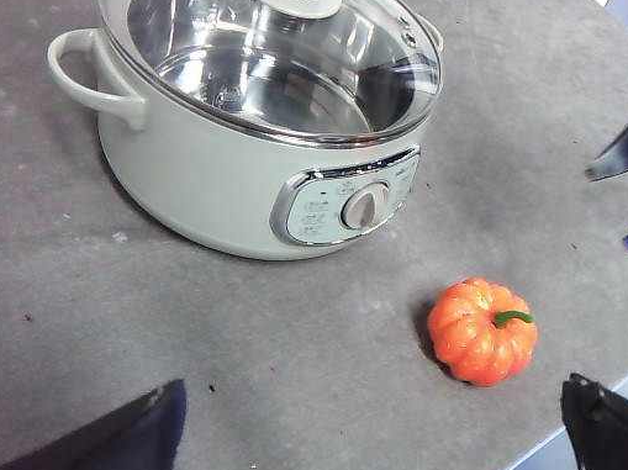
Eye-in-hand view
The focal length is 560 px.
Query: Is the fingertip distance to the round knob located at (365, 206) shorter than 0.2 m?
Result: No.
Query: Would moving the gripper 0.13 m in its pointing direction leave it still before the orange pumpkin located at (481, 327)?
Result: Yes.
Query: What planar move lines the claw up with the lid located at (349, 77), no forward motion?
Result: Needs 0.02 m to the left and 0.07 m up to point at the lid located at (349, 77).
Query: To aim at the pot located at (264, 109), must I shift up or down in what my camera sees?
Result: It's up.
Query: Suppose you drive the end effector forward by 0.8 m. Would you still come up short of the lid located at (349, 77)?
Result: No.
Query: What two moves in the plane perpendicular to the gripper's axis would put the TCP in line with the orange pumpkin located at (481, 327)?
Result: The in-plane displacement from the gripper axis to the orange pumpkin located at (481, 327) amounts to 0.08 m to the right and 0.10 m down.
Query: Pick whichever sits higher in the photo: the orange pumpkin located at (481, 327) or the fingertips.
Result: The orange pumpkin located at (481, 327) is higher in the photo.
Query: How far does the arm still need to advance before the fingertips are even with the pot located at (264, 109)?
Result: Something like 0.39 m.
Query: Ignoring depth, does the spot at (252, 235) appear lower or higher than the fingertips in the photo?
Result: The spot at (252, 235) is higher in the photo.
